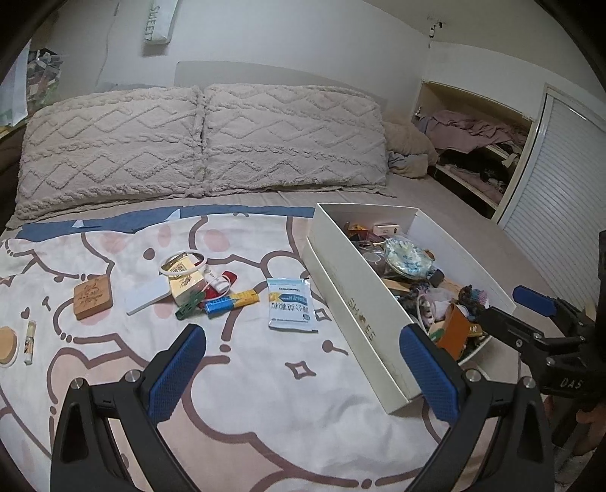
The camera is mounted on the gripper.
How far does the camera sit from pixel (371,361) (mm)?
It's roughly 259 mm from the lens.
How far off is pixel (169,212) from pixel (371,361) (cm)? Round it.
Best guess: 46 cm.
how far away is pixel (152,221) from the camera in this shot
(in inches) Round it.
16 in or so.
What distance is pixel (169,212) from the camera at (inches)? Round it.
Looks like 17 in.
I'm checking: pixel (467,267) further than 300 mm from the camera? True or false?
True
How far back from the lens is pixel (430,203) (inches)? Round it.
Roughly 33 in from the viewpoint.
